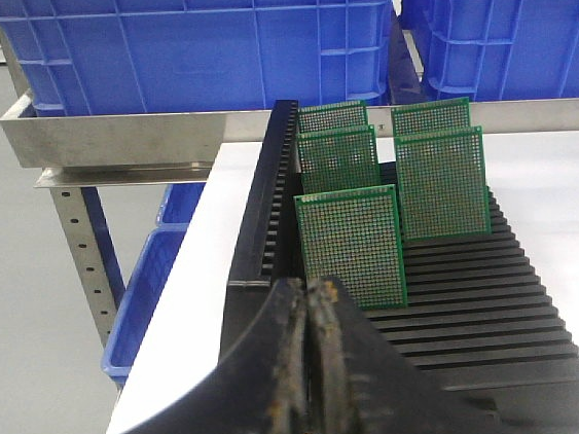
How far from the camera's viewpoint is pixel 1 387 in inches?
48.12

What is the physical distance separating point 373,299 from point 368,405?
0.816 feet

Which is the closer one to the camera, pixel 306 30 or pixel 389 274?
pixel 389 274

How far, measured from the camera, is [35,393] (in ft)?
3.94

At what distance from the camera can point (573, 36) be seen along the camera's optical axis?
508 millimetres

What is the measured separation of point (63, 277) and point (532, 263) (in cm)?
145.9

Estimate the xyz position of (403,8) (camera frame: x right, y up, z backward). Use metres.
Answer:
(0.174, 0.317, -0.754)

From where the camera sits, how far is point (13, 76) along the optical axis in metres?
0.68

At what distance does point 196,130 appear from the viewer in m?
0.59

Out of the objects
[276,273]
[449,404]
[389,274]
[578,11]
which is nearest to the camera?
[449,404]

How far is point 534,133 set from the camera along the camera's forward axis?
1.835 feet

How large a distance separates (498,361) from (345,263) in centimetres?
9.7

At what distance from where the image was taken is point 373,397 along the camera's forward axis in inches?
2.64

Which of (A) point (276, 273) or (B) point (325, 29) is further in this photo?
(B) point (325, 29)

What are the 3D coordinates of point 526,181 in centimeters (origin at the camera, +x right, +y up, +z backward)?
(22.4, 3.4, -47.3)

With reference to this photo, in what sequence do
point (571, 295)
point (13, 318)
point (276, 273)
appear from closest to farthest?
point (276, 273)
point (571, 295)
point (13, 318)

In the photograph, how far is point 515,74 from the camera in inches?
21.26

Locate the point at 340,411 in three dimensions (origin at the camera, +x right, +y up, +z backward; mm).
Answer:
(8, -28, -75)

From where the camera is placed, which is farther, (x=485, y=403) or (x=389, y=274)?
(x=389, y=274)

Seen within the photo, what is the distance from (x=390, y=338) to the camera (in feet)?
0.94

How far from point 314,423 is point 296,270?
0.20 meters

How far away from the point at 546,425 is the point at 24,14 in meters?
0.56

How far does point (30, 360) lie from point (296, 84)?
1.09 m
